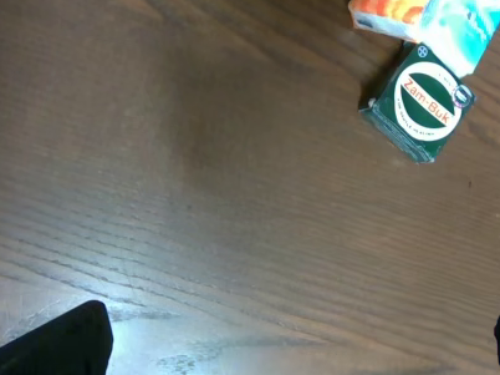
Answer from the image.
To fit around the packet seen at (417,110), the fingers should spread 6 cm.
